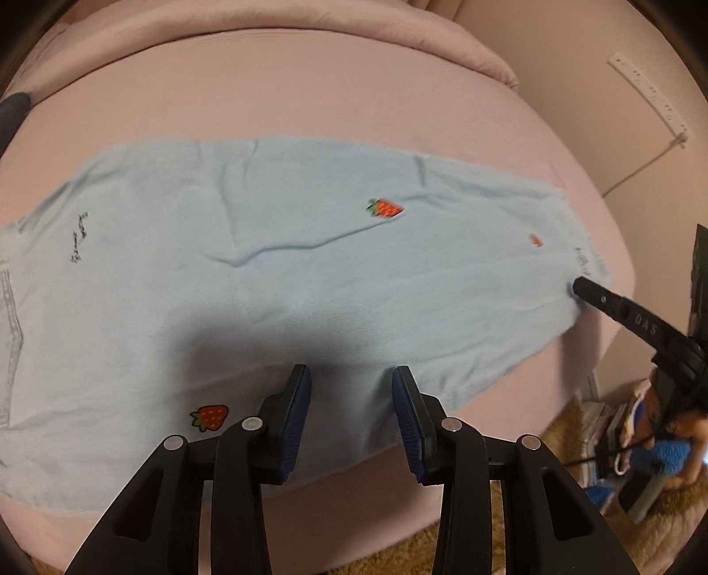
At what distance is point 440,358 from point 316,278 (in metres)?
0.069

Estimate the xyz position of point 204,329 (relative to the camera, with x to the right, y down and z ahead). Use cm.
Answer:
(-6.0, 1.1, 9.9)

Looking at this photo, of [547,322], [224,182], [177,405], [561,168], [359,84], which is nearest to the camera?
[177,405]

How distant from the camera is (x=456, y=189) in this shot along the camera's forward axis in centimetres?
18.1

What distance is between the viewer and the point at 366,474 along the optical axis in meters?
0.099

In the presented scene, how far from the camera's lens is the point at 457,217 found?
6.57 inches

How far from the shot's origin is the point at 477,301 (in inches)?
5.64

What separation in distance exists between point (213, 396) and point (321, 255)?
0.257 ft

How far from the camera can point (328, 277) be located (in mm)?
123

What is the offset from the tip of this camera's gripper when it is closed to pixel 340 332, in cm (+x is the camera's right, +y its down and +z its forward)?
(-0.5, -2.2, -1.5)

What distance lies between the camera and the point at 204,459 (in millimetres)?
63

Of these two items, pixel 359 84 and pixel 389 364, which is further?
pixel 359 84

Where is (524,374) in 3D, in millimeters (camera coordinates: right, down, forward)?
(102, 44, 138)

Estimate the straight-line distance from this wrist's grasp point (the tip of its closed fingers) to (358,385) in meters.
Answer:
0.020

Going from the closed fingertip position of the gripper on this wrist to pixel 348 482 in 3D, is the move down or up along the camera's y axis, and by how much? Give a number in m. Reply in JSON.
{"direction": "down", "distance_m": 0.040}

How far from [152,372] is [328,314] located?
7.9cm

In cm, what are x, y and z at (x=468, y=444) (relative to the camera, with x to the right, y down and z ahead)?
(3.3, 4.1, 6.7)

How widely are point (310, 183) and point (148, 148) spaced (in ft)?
0.365

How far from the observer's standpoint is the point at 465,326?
0.135 m

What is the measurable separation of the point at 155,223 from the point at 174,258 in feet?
0.086

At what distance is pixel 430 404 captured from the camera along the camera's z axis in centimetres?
9.0

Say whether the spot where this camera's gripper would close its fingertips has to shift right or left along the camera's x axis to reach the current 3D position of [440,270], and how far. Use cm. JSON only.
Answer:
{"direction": "right", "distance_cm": 4.7}

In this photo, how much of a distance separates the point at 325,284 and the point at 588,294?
212 mm

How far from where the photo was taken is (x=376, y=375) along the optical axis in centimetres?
11.4

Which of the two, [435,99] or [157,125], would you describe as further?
[435,99]

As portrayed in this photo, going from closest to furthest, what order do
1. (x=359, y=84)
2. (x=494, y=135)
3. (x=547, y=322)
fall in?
1. (x=547, y=322)
2. (x=359, y=84)
3. (x=494, y=135)

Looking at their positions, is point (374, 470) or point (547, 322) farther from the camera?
point (547, 322)
